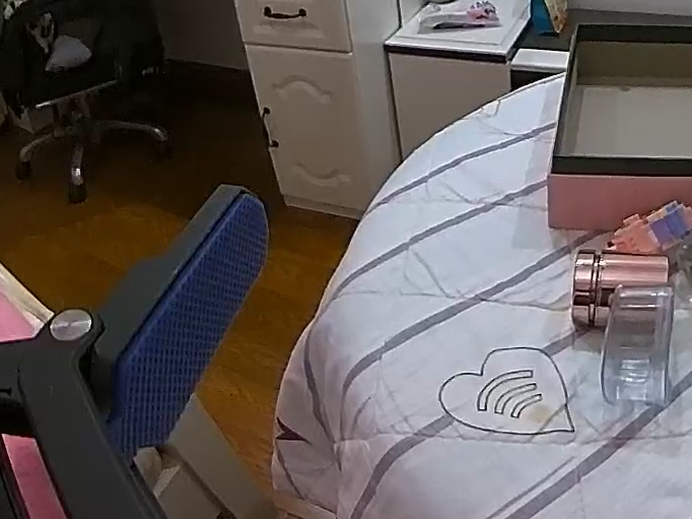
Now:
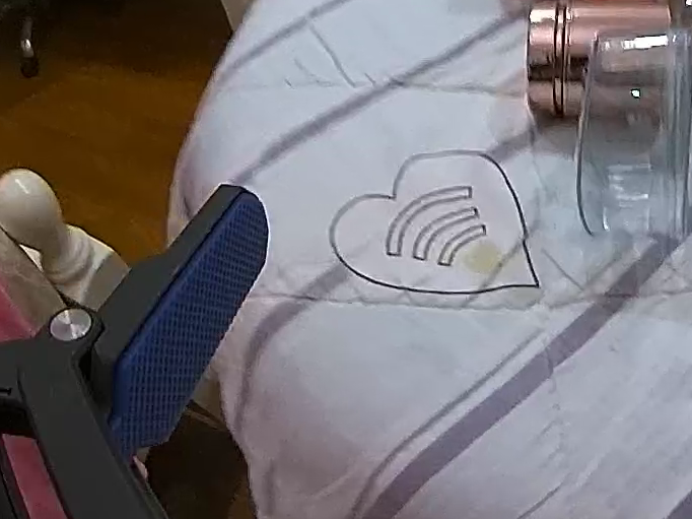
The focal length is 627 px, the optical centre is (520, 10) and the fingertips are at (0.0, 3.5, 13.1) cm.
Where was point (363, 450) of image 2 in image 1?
out of view
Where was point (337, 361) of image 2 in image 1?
[443, 473]
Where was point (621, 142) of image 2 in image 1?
[631, 346]
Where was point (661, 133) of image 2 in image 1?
[656, 342]
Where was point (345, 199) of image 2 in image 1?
[448, 375]
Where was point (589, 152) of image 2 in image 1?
[610, 351]
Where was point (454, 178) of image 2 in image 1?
[520, 364]
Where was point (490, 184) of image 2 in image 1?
[545, 369]
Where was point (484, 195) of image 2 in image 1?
[541, 376]
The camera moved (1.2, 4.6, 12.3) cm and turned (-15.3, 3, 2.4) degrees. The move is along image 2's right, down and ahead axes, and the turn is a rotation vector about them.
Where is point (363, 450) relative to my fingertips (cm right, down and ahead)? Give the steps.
Match in image 1: out of view, so can't triangulate
Depth ~ 14.0 cm
Right of the camera ~ -4.4 cm
Down from the camera ~ 12.3 cm
Offset = (right, down, depth) - fingertips = (-4.4, 12.3, 14.0) - (0.0, 3.5, 13.1) = (-4.4, 8.8, 0.9) cm
If I closed now, would that point be between the fingertips? no
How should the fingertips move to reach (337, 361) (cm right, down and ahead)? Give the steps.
Match in image 1: (443, 473)
Lens distortion: too large to triangulate
Depth ~ 16.0 cm
Right of the camera ~ -5.5 cm
Down from the camera ~ 10.5 cm
Offset = (right, down, depth) - fingertips = (-5.5, 10.5, 16.0) - (0.0, 3.5, 13.1) = (-5.5, 7.0, 2.9) cm
If I closed now, would that point be between the fingertips? no
